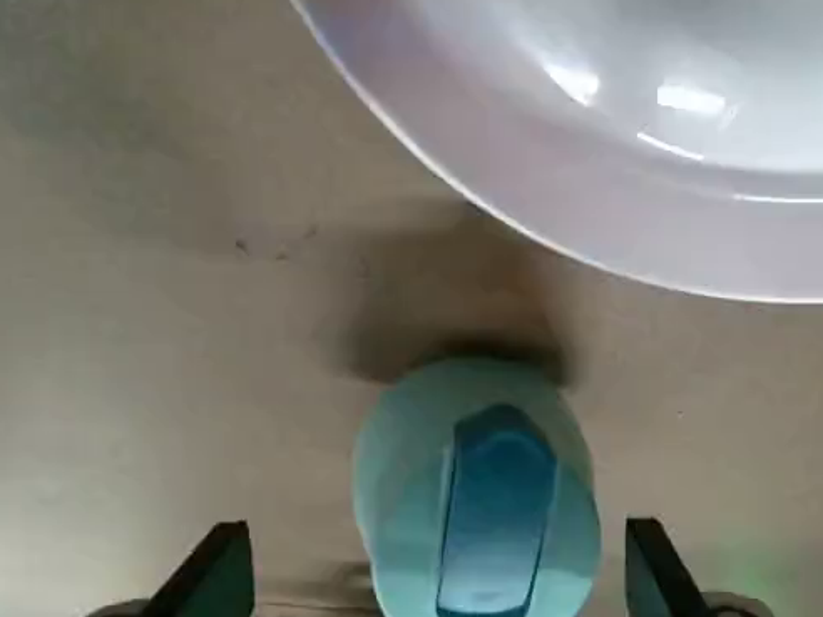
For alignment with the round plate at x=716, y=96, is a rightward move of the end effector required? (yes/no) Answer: yes
